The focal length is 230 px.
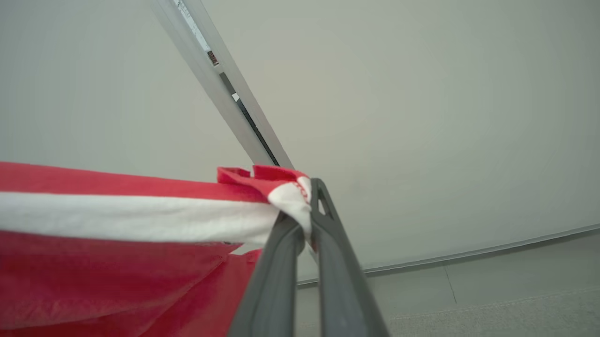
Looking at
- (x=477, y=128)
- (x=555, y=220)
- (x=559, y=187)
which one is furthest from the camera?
(x=555, y=220)

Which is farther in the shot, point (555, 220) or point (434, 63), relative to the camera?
point (555, 220)

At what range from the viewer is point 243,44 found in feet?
1.33

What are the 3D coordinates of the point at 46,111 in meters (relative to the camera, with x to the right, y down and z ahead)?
(-0.599, -0.134, 0.517)

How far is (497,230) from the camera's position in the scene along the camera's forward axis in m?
0.56

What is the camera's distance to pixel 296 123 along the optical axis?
471mm

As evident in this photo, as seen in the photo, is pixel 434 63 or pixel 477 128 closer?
pixel 434 63

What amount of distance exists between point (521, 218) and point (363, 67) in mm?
521

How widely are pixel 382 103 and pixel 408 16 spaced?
14.0 centimetres

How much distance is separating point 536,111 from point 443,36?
0.754 ft

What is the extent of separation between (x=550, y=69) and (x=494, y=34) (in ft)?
0.40

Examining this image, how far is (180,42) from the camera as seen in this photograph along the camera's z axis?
0.41 metres

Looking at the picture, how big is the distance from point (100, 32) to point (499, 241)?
0.99 meters

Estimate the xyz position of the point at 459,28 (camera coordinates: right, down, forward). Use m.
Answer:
(0.250, -0.220, 0.358)

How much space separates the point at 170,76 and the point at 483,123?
0.61 metres

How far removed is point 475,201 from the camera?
1.704 feet

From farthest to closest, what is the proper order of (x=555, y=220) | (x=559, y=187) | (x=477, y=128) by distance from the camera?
(x=555, y=220) > (x=559, y=187) > (x=477, y=128)

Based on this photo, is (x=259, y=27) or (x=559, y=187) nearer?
(x=259, y=27)

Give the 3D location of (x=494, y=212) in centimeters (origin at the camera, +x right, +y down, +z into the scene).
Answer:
(44.9, 10.4, 52.9)

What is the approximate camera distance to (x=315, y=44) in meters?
0.39

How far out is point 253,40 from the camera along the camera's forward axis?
40.1 cm

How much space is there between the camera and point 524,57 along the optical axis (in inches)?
14.44

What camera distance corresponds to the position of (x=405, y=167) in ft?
1.62
